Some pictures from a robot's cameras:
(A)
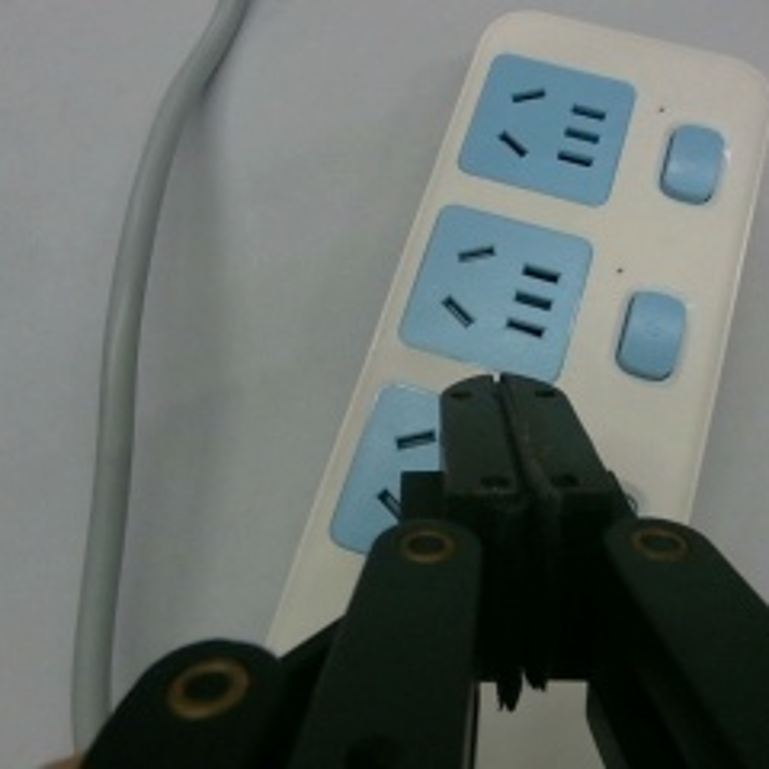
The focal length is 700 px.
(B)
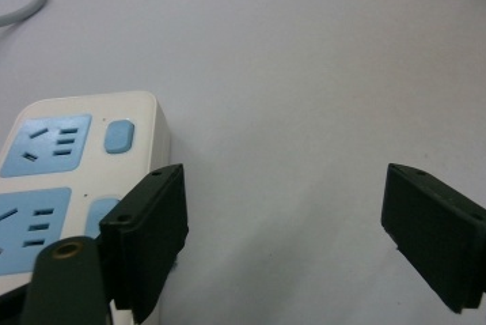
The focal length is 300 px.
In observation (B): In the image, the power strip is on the left.
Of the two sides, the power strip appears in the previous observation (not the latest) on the right.
